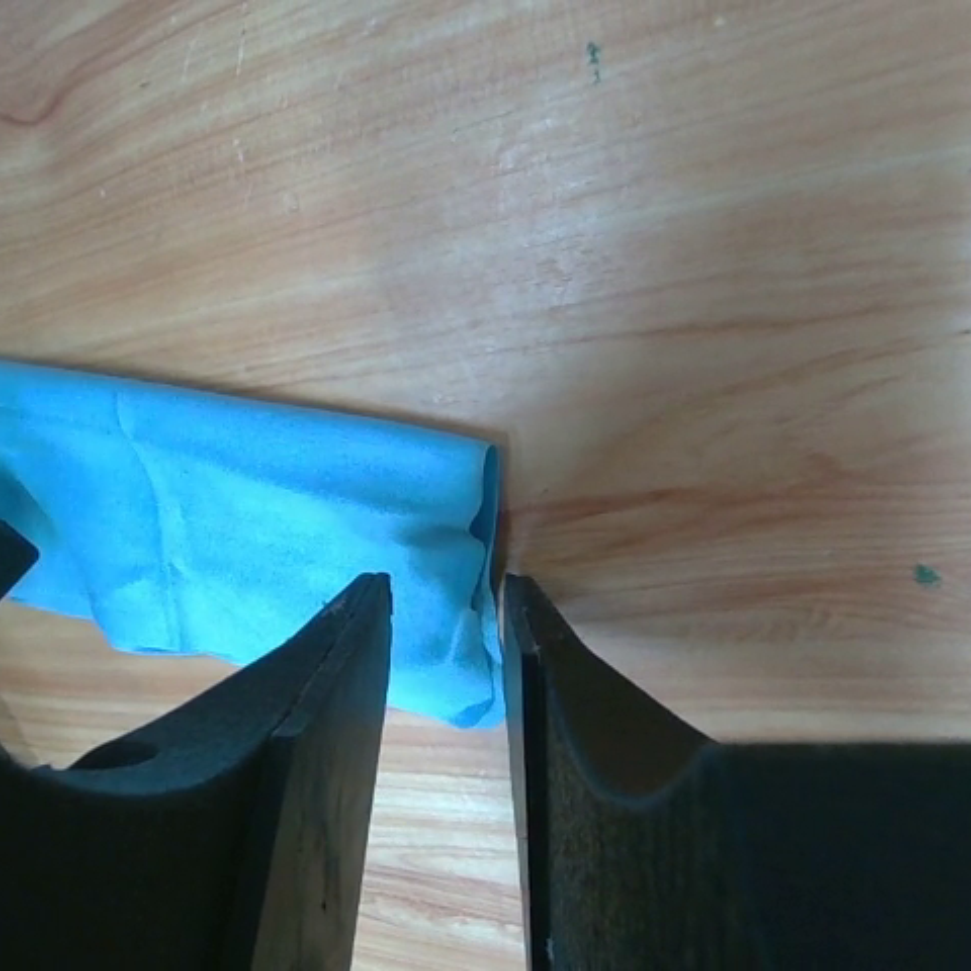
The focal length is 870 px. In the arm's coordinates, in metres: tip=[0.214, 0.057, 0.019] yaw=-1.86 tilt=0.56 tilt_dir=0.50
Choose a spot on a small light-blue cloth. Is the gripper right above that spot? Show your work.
Small light-blue cloth: at (205, 506)
Where the gripper would land: (451, 587)
Error right in the picture ≈ -0.053 m
Error up in the picture ≈ 0.004 m
Picture right, in the arm's axes = (cos(yaw), sin(yaw)) = (cos(-1.86), sin(-1.86)) = (-0.285, -0.958)
Picture up, in the arm's axes = (-sin(yaw), cos(yaw)) = (0.958, -0.285)
Move = error right * picture right + error up * picture up = -0.053 * (-0.285, -0.958) + 0.004 * (0.958, -0.285) = (0.019, 0.050) m
Goal = tip + move = (0.214, 0.057) + (0.019, 0.050) = (0.233, 0.107) m
Distance to move = sqrt(0.019^2 + 0.050^2) = 0.053 m
Lined up (within 0.02 m)? 0.053 >= 0.02, so no
